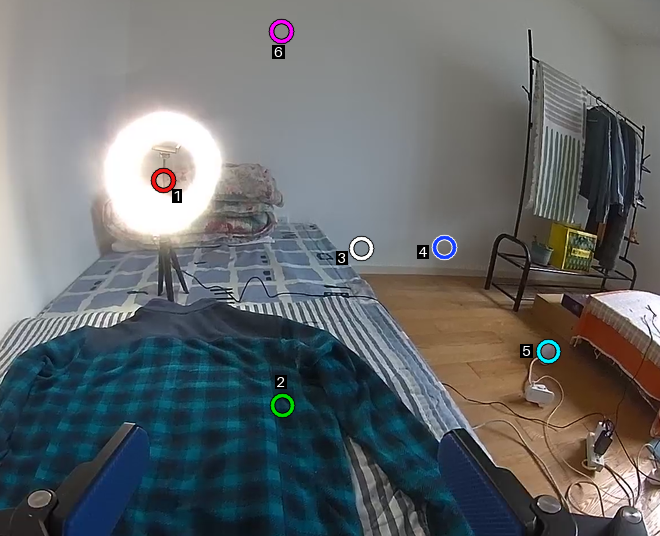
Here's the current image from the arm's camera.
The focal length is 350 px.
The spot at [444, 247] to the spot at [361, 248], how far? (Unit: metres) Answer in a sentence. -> I'd say 0.577 m.
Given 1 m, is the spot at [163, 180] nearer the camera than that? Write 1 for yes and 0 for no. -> 1
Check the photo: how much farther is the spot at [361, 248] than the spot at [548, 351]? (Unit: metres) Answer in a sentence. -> Depth difference is 0.788 m.
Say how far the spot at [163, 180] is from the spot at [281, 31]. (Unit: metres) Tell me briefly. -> Somewhere around 1.358 m.
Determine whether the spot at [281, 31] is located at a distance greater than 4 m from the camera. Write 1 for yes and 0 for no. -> 0
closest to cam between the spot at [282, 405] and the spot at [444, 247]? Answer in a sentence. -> The spot at [282, 405] is nearer.
